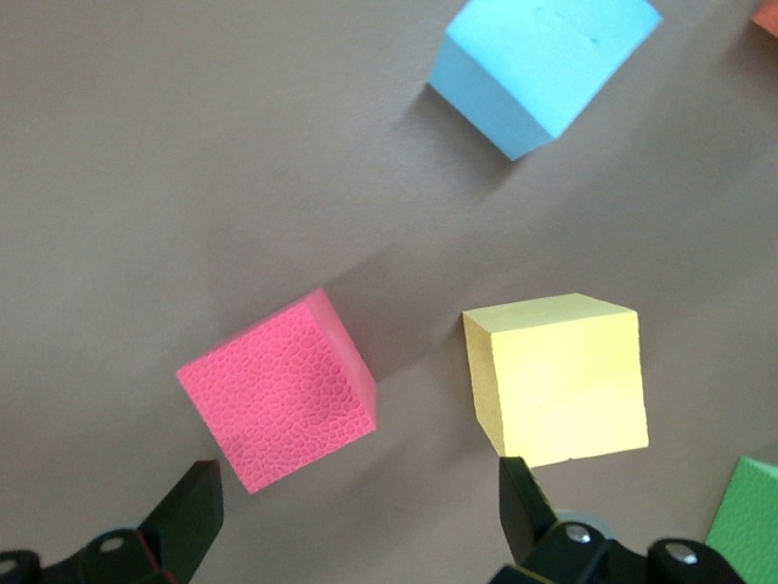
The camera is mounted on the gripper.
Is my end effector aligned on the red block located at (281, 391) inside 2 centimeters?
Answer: no
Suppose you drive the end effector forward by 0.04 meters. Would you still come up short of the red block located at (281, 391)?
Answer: no
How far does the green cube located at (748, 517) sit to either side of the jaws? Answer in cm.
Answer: 20.4 centimeters right
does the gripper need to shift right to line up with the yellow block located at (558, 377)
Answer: yes
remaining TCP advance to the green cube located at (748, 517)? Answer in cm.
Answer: approximately 7.8 centimeters
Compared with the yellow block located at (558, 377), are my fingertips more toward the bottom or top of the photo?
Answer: bottom
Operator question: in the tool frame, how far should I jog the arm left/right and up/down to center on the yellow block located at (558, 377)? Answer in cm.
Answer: 8.1 centimeters right, 2.1 centimeters up
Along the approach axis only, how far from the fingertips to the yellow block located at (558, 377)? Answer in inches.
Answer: approximately 1.3 inches
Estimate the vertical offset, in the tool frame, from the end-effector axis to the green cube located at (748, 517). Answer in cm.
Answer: 7.1 centimeters down
